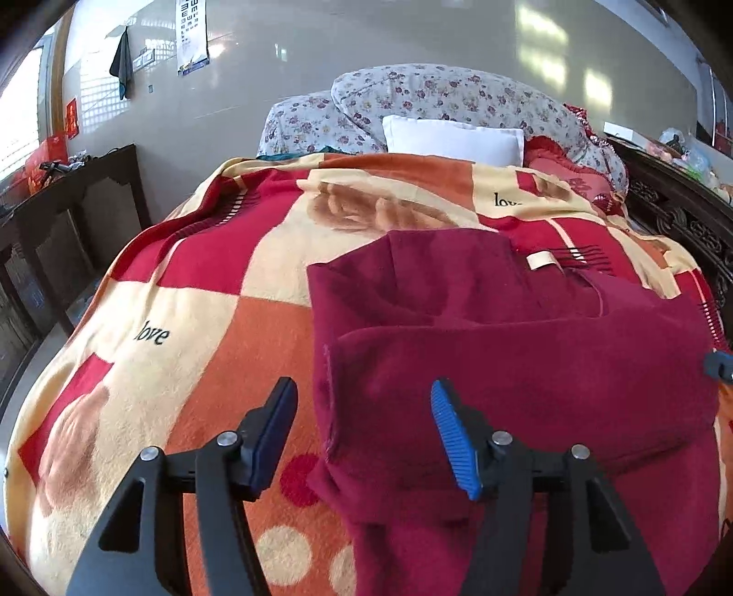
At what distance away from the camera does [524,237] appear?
33.3 cm

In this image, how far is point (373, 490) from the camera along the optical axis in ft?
0.373

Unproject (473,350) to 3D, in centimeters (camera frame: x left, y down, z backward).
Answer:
(-6.6, 2.5, -16.2)

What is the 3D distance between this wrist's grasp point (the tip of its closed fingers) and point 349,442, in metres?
0.031

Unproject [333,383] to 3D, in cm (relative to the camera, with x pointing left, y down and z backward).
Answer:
(1.6, 3.9, -14.1)

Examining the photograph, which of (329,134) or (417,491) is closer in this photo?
(417,491)

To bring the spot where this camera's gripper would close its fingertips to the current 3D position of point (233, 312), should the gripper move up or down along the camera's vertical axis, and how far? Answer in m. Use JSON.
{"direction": "up", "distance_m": 0.032}

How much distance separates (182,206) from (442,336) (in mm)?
436

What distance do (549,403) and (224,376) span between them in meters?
0.211

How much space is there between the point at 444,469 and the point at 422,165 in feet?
1.398

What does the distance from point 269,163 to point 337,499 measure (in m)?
0.477

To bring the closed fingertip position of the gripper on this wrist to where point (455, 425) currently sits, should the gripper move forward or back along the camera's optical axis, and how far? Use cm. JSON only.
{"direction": "back", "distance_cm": 4.7}

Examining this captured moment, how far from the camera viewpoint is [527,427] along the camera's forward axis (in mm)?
133

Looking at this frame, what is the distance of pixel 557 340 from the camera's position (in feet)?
0.522

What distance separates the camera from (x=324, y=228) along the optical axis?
0.267 m

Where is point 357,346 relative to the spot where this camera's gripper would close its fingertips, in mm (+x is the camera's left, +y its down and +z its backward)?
(4, -14, -23)

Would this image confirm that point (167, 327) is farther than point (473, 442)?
Yes

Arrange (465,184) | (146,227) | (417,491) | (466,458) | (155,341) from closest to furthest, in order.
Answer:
(466,458) → (417,491) → (155,341) → (465,184) → (146,227)

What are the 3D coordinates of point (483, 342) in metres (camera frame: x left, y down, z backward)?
(-0.074, 0.021, -0.164)

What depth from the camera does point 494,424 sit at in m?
0.136

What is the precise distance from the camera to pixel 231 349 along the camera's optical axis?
0.186 m

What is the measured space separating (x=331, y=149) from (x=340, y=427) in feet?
2.531

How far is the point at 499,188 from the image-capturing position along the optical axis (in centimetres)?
39.6

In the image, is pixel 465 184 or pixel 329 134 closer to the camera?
pixel 465 184

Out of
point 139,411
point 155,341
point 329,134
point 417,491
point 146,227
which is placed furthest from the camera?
point 146,227

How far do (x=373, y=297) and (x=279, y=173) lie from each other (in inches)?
12.11

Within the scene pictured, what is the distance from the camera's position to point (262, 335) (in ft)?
0.636
